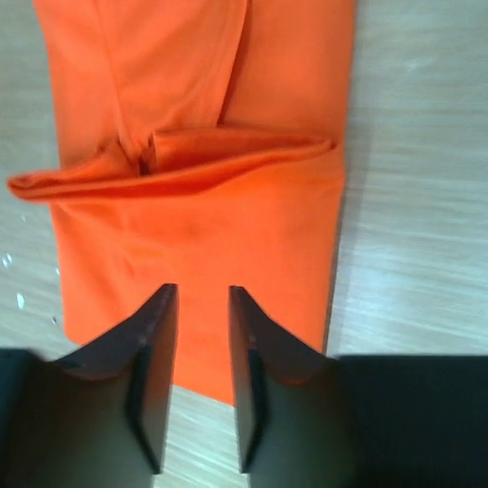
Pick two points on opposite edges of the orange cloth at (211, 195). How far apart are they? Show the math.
Real size ~ 21.0 cm
Edge pixels: (8, 183), (339, 204)
Apparent size = sqrt((339 - 8)**2 + (204 - 183)**2) = 332 px
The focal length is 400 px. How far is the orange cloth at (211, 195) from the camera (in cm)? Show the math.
Distance from the camera = focal length * real size / apparent size = 400 * 21.0 / 332 = 25.3 cm
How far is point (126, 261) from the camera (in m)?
0.28
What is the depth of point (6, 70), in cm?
33.1
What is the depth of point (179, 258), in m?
0.27
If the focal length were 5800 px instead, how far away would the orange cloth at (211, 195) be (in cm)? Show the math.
Distance from the camera = focal length * real size / apparent size = 5800 * 21.0 / 332 = 366.9 cm
